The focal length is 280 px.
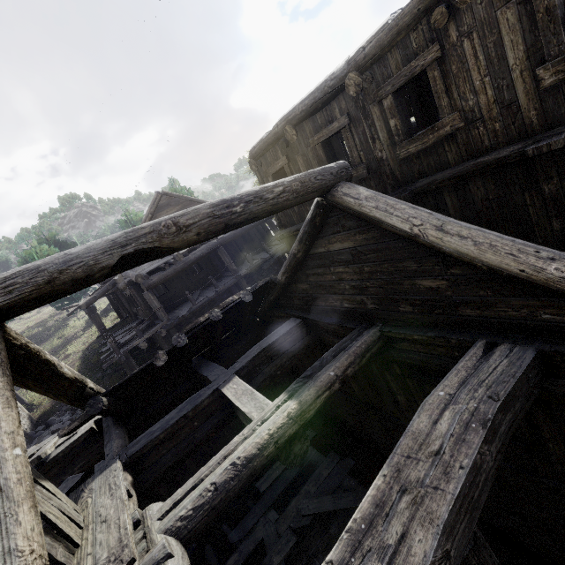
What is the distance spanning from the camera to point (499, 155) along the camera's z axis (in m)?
4.77

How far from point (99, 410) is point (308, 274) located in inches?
179

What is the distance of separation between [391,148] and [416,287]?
3561mm

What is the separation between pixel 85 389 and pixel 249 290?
3.60 meters

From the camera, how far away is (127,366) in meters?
12.7

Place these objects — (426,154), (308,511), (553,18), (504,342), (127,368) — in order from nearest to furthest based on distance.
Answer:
(504,342), (553,18), (426,154), (308,511), (127,368)

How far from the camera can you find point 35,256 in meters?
26.3

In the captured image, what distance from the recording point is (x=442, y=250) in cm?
348

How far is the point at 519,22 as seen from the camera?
3959mm

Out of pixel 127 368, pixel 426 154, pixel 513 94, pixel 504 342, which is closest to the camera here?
pixel 504 342

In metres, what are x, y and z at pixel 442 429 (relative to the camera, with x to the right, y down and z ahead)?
(1.53, 1.41, 2.70)

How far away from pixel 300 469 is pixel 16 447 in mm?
8527

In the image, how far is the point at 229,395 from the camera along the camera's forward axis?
509 cm

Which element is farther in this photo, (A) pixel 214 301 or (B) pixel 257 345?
(A) pixel 214 301

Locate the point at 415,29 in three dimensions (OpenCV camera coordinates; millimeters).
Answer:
(2262, -4305, 4809)

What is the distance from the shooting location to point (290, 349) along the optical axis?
647 centimetres

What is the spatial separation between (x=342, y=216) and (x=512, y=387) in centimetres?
312

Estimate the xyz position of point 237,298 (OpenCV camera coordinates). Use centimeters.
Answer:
(-106, 38, 657)

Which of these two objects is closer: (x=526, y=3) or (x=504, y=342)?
(x=504, y=342)

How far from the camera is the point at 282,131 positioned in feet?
26.0

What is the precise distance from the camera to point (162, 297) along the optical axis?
1593 centimetres

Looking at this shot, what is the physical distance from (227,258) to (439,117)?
38.3 feet

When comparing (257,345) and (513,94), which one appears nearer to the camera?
(513,94)
